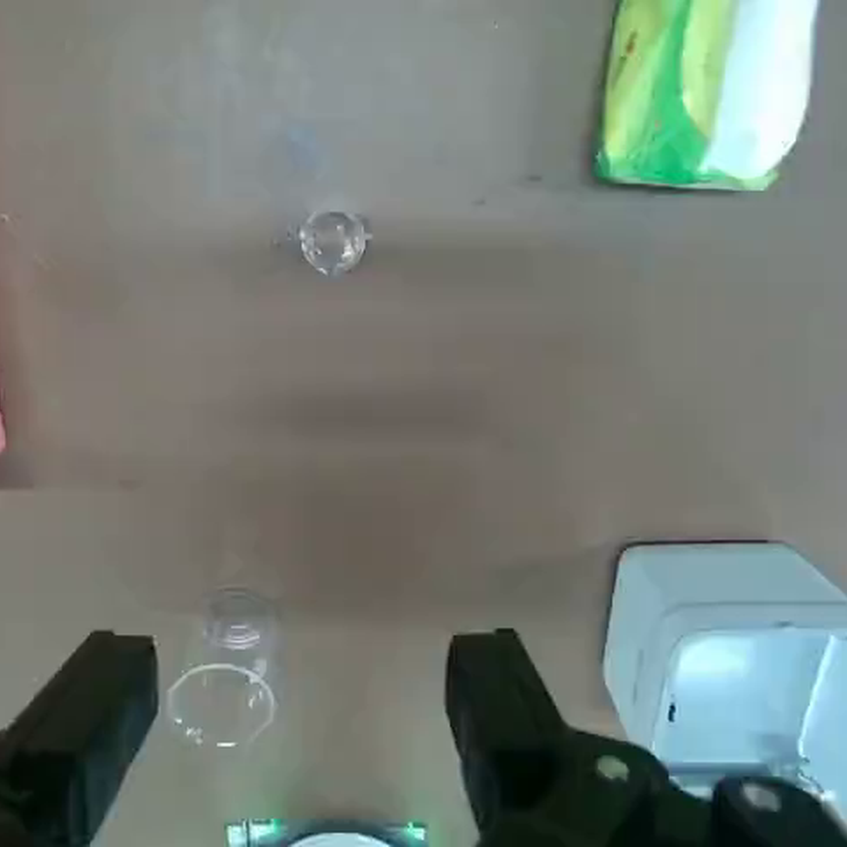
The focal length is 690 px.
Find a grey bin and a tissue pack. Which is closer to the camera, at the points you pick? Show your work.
Grey bin: at (731, 655), depth ≈ 52.7 cm
Tissue pack: at (704, 87), depth ≈ 36.4 cm
Compare the depths: 36.4 < 52.7
Closer: tissue pack
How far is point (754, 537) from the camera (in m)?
0.546
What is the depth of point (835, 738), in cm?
47.4
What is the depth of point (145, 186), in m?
0.453
